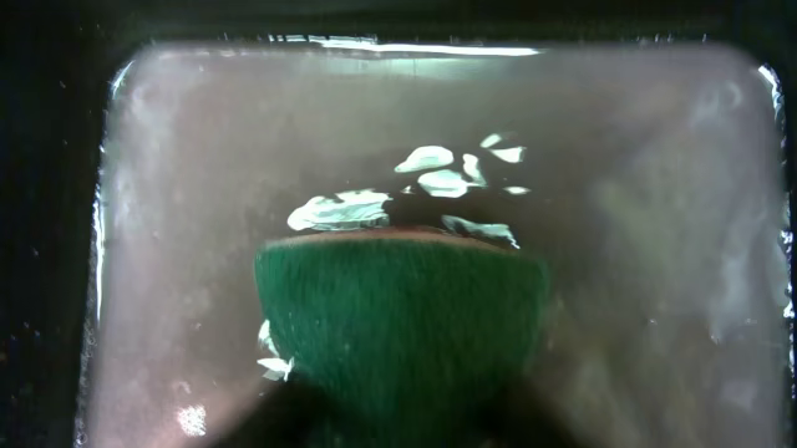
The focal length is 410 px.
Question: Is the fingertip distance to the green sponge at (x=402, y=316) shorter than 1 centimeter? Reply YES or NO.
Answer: NO.

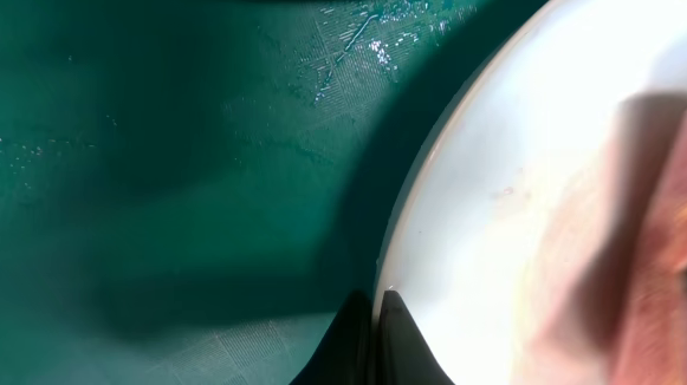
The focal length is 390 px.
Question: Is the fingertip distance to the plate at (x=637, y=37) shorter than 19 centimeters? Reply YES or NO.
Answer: YES.

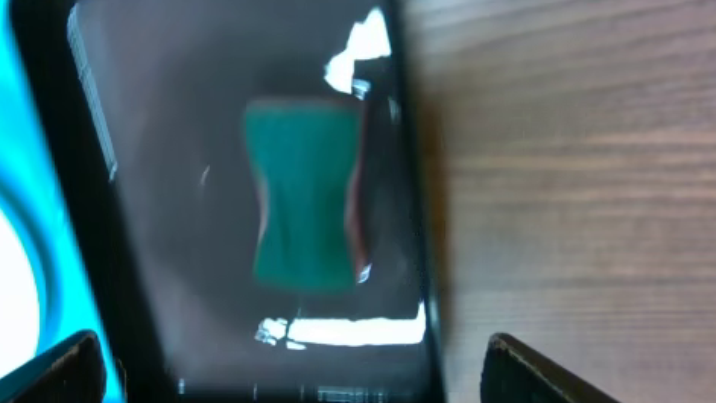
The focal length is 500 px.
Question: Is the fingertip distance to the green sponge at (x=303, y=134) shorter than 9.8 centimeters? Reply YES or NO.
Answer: NO.

